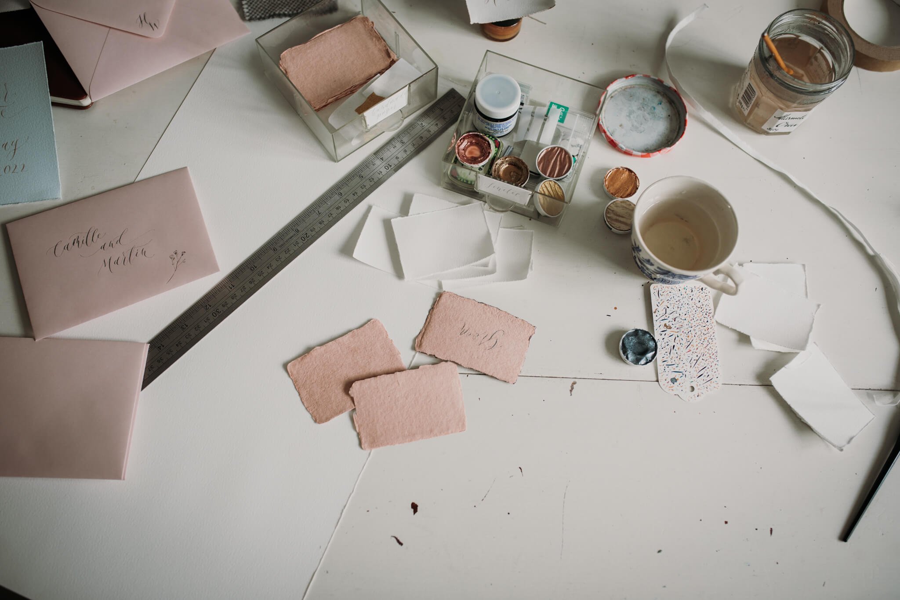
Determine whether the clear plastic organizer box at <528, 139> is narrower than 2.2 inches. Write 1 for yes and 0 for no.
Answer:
0
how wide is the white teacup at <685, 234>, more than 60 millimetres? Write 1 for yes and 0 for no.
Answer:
1
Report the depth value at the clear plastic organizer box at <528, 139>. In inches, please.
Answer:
approximately 21.3 inches
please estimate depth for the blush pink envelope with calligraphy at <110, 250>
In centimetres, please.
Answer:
approximately 52.2 centimetres
